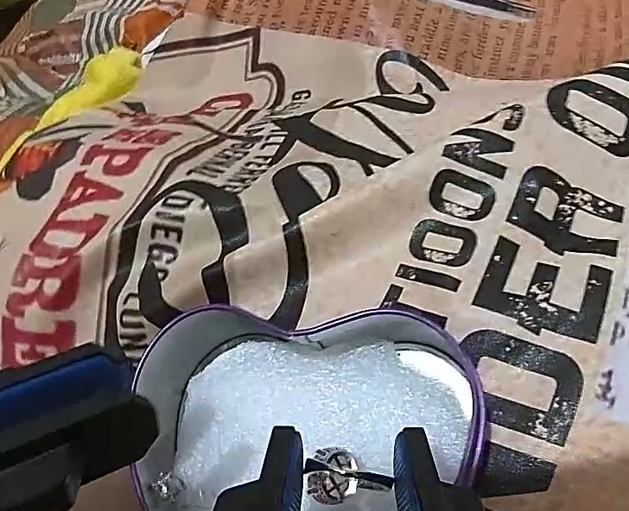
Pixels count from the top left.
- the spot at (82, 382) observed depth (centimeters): 10.8
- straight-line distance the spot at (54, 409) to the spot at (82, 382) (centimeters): 0.9
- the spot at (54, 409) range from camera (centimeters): 10.2
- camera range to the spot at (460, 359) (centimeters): 12.7
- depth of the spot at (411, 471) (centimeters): 9.5
